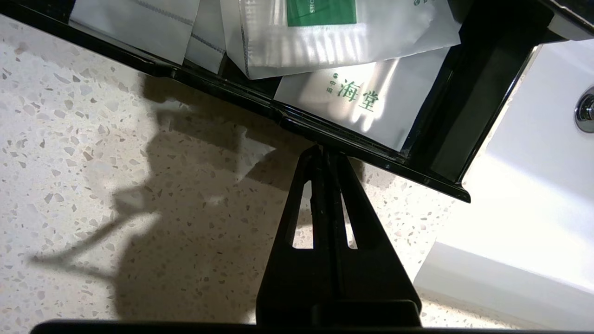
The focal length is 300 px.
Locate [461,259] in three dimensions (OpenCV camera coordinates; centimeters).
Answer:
(19.3, 10.4, 34.9)

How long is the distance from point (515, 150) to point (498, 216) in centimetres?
8.2

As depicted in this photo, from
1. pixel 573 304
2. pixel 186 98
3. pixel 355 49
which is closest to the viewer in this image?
pixel 355 49

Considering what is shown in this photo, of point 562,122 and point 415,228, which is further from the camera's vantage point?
point 562,122

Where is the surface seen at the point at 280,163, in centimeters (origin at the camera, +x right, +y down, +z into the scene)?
(-0.9, -0.4, 16.9)

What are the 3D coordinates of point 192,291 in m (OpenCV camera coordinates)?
(-0.063, 0.074, 0.182)

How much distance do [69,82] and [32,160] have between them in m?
0.04

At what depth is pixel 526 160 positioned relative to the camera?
1.191ft

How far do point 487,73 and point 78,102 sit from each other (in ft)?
0.63

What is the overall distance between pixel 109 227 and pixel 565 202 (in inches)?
19.62

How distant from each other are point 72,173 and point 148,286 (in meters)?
0.08

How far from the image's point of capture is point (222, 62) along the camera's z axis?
128 mm

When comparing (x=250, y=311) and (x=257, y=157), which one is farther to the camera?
(x=250, y=311)

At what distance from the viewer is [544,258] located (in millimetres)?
385

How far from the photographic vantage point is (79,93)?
14.5 cm

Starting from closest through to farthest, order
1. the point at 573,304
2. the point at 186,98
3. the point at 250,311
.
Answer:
the point at 186,98 < the point at 250,311 < the point at 573,304

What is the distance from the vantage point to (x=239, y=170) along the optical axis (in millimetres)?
167

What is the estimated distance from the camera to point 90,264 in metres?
0.17

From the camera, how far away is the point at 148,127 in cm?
15.4

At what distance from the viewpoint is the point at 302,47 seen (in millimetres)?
128

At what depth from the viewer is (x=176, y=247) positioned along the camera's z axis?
0.17 meters

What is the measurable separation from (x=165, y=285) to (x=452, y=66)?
19.8cm
